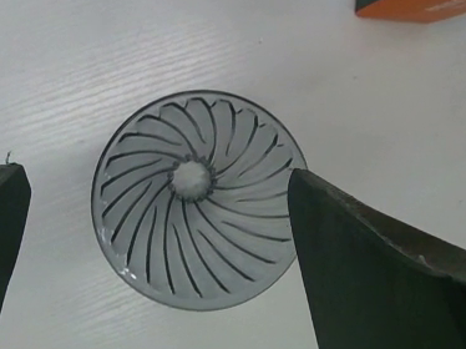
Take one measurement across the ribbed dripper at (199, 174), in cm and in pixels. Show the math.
Real size ≈ 10.9 cm
Endpoints: (183, 309), (209, 91)
Size in pixels = √((209 - 183)² + (309 - 91)²) = 220 px
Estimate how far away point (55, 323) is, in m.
0.322
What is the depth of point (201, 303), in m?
0.243
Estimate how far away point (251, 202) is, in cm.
27.9
